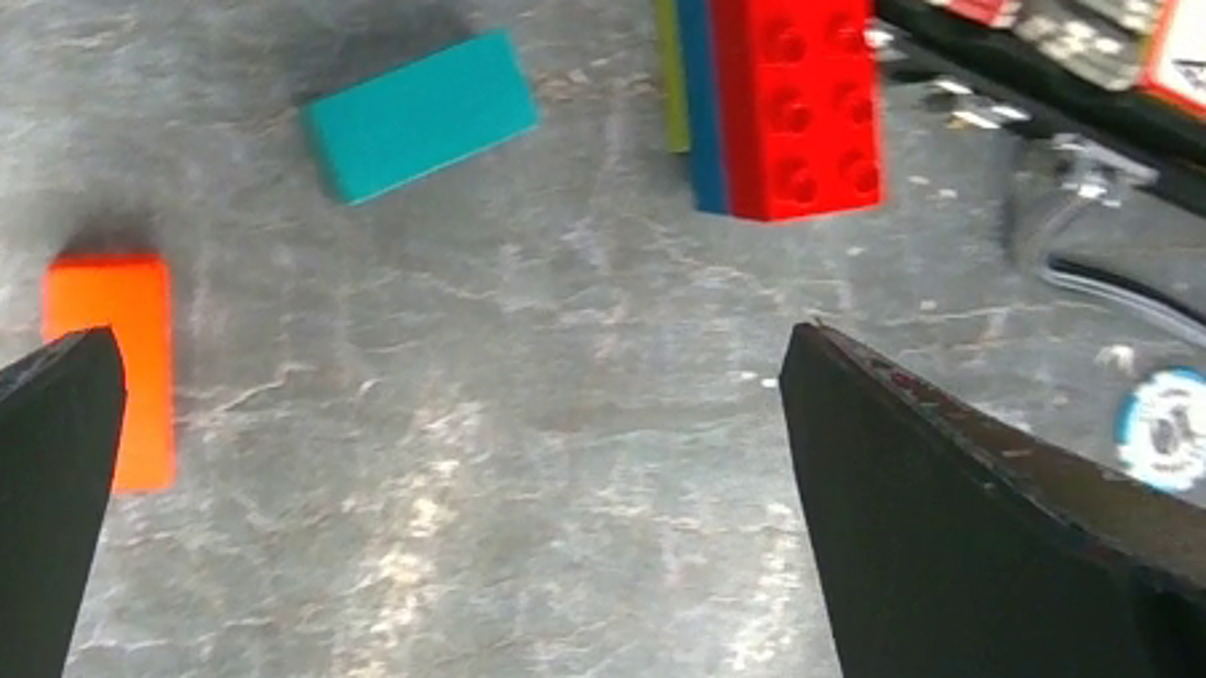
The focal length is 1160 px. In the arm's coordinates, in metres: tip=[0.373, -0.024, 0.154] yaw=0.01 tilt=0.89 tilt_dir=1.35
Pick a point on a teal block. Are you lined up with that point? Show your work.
Teal block: at (404, 124)
Going straight down, the gripper lands at: (303, 278)
Gap right in the image: about 0.020 m
Gap up in the image: about 0.037 m
Image right, in the arm's axes = (cos(yaw), sin(yaw)) = (cos(0.01), sin(0.01)) = (1.000, 0.010)
Image up, in the arm's axes = (-sin(yaw), cos(yaw)) = (-0.010, 1.000)
Move = gap right * image right + gap up * image up = 0.020 * (1.000, 0.010) + 0.037 * (-0.010, 1.000) = (0.020, 0.037) m
New position = tip + move = (0.373, -0.024) + (0.020, 0.037) = (0.393, 0.013) m
Length of the move = sqrt(0.020^2 + 0.037^2) = 0.042 m
Lined up (within 0.02 m)? 0.042 >= 0.02, so no
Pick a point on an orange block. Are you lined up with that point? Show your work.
Orange block: at (105, 289)
Going straight down, the gripper lands at: (303, 278)
Gap right in the image: about -0.046 m
Gap up in the image: about 0.000 m
Image right, in the arm's axes = (cos(yaw), sin(yaw)) = (cos(0.01), sin(0.01)) = (1.000, 0.010)
Image up, in the arm's axes = (-sin(yaw), cos(yaw)) = (-0.010, 1.000)
Move = gap right * image right + gap up * image up = -0.046 * (1.000, 0.010) + 0.000 * (-0.010, 1.000) = (-0.046, 0.000) m
New position = tip + move = (0.373, -0.024) + (-0.046, 0.000) = (0.327, -0.024) m
Length of the move = sqrt((-0.046)^2 + 0.000^2) = 0.046 m
Lined up (within 0.02 m)? 0.046 >= 0.02, so no
